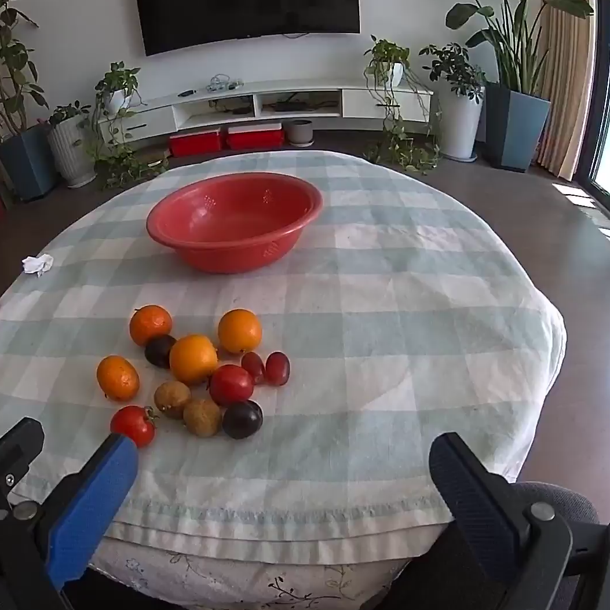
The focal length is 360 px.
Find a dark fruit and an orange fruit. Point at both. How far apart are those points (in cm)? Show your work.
Dark fruit: pixel (244, 417), depth ≈ 23.3 cm
Orange fruit: pixel (192, 360), depth ≈ 26.3 cm
Difference across the image ≈ 5.6 cm
Depth difference = 26.3 - 23.3 = 3.0 cm
Straight-line distance = √(difference across the image² + depth difference²) = √(5.6² + 3.0²) = 6.4 cm
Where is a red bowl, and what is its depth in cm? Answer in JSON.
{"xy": [240, 221], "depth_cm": 44.9}
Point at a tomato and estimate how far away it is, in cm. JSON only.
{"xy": [134, 422], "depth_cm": 23.1}
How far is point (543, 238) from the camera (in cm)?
124.9
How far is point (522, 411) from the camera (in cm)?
23.2
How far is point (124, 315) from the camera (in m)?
0.346
